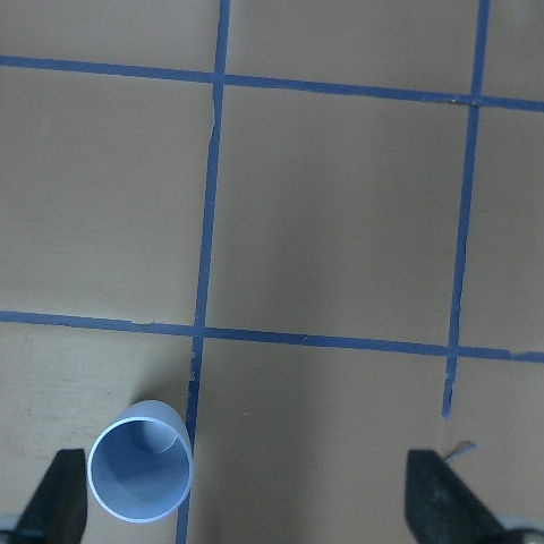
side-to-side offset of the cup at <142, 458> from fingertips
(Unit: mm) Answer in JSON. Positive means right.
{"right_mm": -67}
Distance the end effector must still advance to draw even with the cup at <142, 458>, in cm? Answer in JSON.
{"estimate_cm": 31.0}
